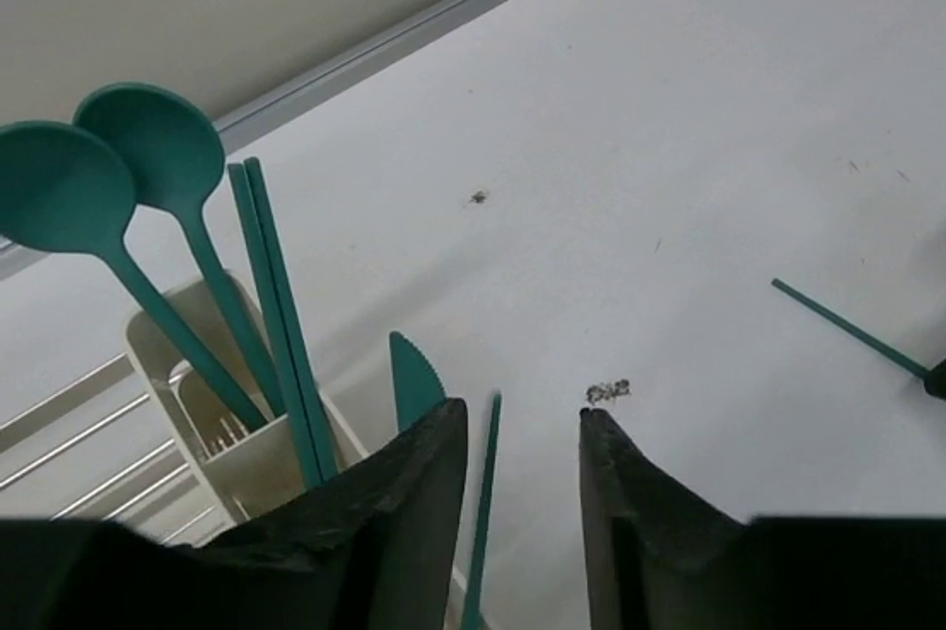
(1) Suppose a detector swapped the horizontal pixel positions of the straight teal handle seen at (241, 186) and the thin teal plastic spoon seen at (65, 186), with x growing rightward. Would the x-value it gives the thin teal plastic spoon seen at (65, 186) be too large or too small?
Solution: too large
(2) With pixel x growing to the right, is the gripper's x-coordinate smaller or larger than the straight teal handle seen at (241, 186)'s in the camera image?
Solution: larger
